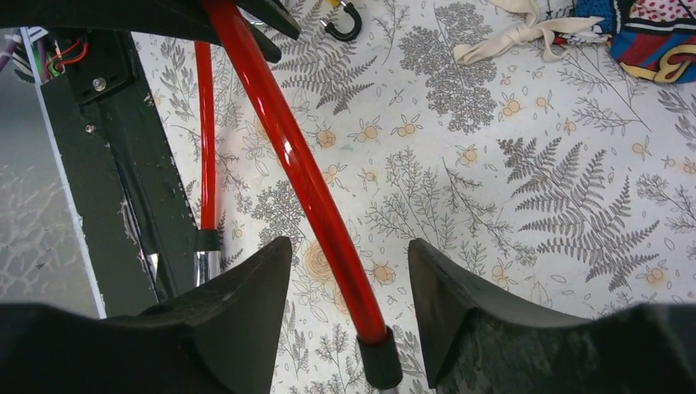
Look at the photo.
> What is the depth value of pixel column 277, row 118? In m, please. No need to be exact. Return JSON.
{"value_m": 0.13}
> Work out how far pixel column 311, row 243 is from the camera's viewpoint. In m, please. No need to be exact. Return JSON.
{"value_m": 0.33}
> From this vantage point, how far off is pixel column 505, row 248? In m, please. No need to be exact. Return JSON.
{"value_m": 0.31}
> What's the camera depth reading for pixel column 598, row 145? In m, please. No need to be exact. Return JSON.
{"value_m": 0.31}
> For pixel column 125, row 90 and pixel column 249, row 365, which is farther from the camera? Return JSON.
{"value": "pixel column 125, row 90"}
